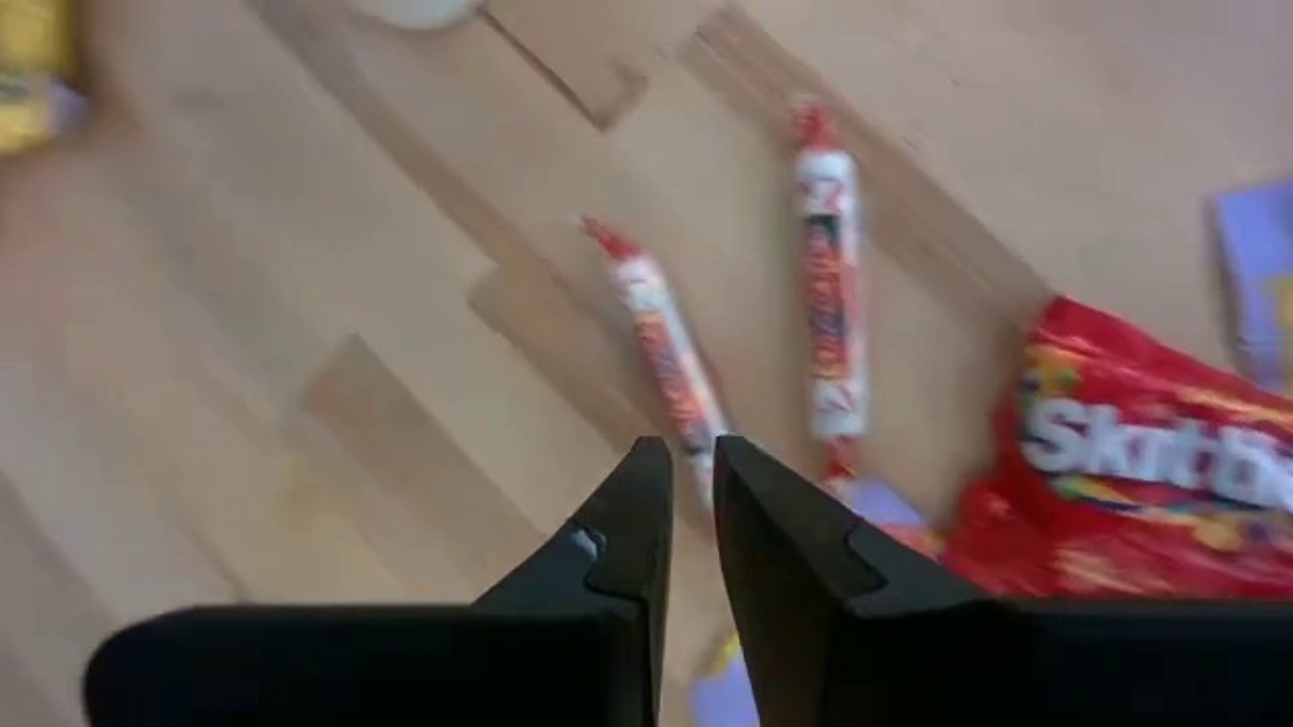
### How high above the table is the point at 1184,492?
roughly 2.1cm

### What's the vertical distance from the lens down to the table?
roughly 16.1cm

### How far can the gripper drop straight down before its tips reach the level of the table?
roughly 5.4cm

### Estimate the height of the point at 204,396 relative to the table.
roughly 0.0cm

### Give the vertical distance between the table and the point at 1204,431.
roughly 2.1cm

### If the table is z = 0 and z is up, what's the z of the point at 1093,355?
roughly 1.7cm

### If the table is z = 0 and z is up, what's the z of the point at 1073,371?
roughly 1.7cm

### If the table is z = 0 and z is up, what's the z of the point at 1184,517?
roughly 2.1cm

